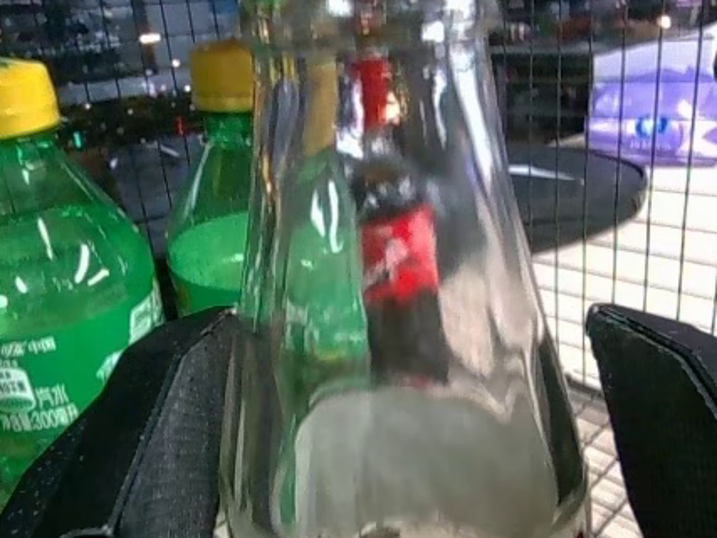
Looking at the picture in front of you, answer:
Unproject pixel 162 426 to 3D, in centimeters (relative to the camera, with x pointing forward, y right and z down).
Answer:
(7.0, -2.1, 1.7)

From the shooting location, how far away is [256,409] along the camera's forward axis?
8.1cm

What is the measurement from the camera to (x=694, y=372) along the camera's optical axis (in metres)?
0.077

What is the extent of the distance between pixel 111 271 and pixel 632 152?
59.2 centimetres

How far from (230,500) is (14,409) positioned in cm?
11.7

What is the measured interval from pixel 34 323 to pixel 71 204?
34mm

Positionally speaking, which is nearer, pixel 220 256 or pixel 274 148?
pixel 274 148

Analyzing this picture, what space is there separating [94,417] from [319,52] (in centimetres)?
4.9

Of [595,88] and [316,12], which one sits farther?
[595,88]

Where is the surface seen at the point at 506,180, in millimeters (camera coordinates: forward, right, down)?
(86, 19, -11)

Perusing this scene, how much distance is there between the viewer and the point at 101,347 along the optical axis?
0.577 ft

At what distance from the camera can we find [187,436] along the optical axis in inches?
3.04

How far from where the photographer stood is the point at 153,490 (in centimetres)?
6.6

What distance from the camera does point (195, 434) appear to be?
0.080m

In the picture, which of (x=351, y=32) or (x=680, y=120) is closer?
(x=351, y=32)

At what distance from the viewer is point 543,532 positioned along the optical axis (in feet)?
0.253

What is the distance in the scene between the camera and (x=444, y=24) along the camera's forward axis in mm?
77

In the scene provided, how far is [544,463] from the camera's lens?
0.078 metres

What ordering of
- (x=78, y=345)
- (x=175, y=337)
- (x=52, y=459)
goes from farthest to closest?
(x=78, y=345) > (x=175, y=337) > (x=52, y=459)

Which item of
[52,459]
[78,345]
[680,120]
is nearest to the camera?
[52,459]

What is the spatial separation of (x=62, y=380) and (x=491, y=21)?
0.479ft

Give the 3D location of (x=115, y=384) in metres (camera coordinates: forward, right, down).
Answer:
(0.076, -0.028, 0.013)

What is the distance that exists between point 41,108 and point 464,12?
13.1cm
